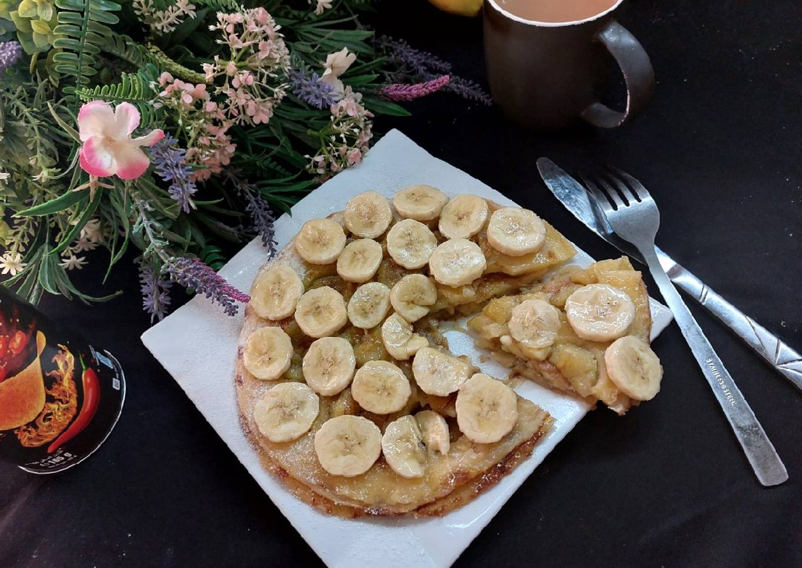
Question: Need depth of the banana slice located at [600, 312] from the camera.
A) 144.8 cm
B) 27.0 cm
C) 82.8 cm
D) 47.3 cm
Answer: D

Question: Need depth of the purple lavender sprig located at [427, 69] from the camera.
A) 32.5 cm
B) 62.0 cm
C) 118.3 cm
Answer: B

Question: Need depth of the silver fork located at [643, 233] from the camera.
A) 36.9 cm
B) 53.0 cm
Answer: B

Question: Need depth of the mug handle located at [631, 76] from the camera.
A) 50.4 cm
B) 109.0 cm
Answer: A

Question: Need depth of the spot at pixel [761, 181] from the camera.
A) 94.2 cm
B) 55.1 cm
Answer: B

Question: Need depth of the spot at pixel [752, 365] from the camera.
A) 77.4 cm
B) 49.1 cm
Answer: B

